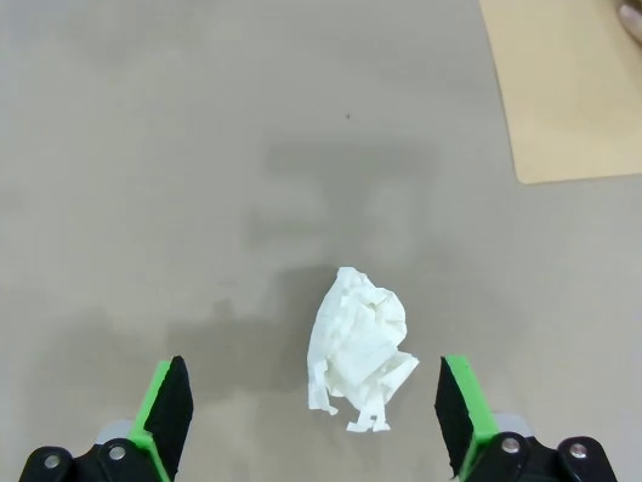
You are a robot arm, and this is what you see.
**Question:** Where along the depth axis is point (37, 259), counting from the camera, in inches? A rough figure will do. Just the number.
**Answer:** 8

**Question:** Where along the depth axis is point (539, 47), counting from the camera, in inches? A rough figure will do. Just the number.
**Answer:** 8

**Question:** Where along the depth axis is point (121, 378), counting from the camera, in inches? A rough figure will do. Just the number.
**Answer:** 8

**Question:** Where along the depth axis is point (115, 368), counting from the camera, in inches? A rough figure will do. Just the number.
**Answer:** 8

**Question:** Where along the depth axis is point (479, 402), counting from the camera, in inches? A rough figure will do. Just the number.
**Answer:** 4

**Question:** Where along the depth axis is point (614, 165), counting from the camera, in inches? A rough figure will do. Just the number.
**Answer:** 8

